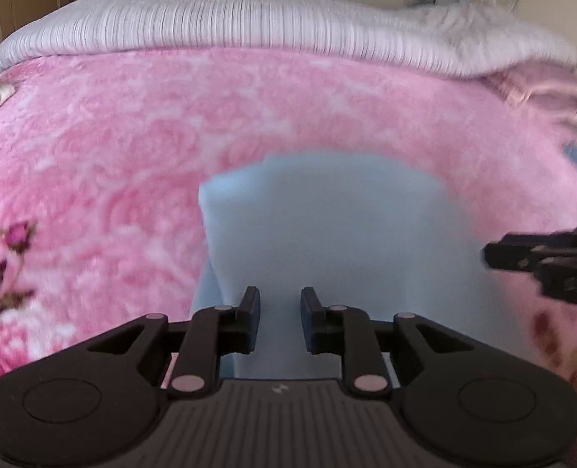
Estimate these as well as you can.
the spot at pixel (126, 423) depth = 1.7 inches
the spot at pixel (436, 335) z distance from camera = 3.2 inches
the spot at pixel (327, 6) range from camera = 28.2 inches
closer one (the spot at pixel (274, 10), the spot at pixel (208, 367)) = the spot at pixel (208, 367)
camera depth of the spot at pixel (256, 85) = 19.1 inches
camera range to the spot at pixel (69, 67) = 20.6 inches
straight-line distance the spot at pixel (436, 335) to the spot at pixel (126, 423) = 3.2 inches
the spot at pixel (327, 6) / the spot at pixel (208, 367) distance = 37.4 inches
